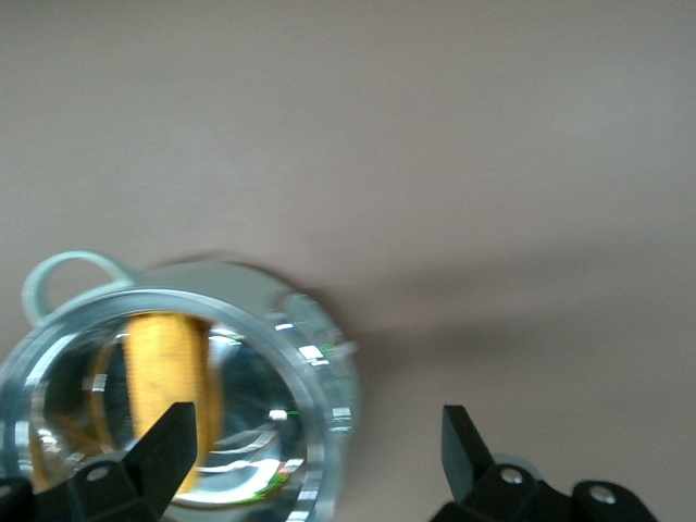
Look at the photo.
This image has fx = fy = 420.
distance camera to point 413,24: 37.7 centimeters
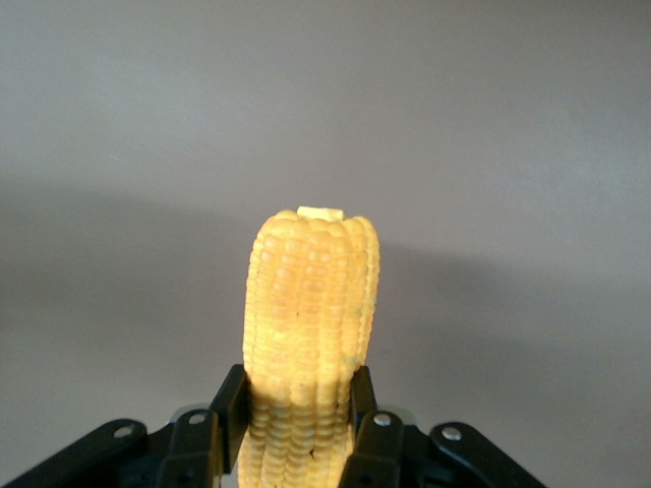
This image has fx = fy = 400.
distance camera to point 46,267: 33.8 centimeters
